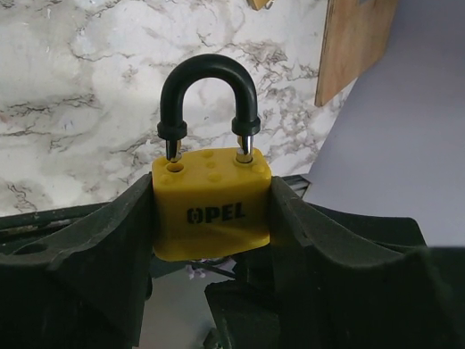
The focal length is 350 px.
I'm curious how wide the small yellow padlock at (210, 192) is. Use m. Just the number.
0.040
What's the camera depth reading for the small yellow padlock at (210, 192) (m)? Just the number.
0.124
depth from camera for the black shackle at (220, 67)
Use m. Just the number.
0.112
